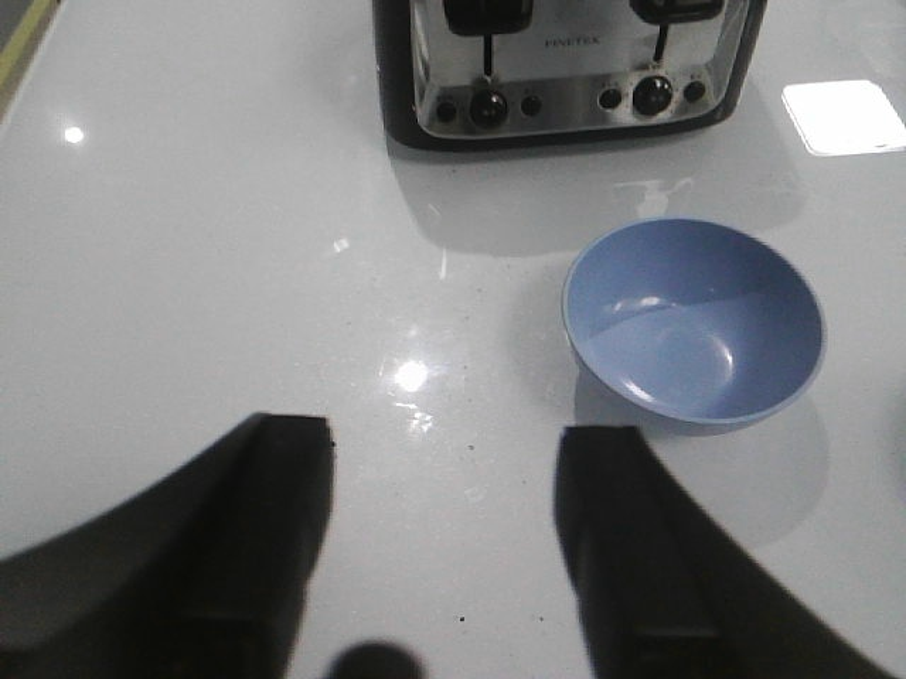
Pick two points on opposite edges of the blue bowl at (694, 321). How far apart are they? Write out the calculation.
Physical span ≈ 13.3 cm
Opposite edges: (574, 262), (810, 380)
Apparent span = sqrt((810 - 574)^2 + (380 - 262)^2) = 264 px
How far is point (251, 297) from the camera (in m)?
0.457
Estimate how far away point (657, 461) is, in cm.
10.3
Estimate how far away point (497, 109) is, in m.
0.486
